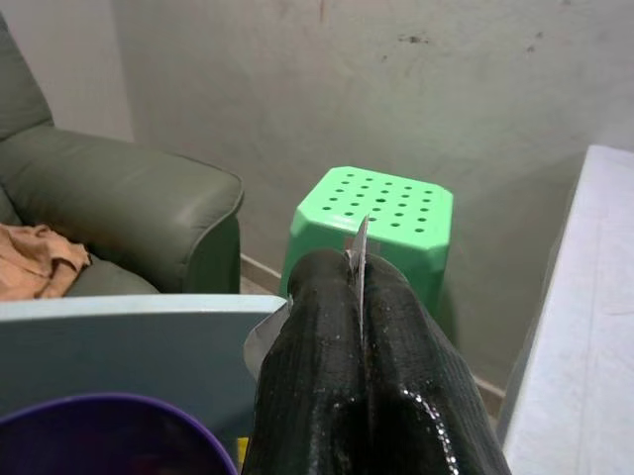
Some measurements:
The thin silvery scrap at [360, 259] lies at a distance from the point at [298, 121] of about 37.5 inches.
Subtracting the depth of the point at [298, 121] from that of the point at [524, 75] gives -10.5 inches.
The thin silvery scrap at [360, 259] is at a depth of 3.4 inches.
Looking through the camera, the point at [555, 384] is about 8.3 inches away.
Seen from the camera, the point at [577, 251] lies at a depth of 13.5 inches.
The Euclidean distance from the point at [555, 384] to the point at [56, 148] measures 39.5 inches.
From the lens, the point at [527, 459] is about 6.7 inches away.
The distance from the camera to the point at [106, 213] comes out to 30.5 inches.
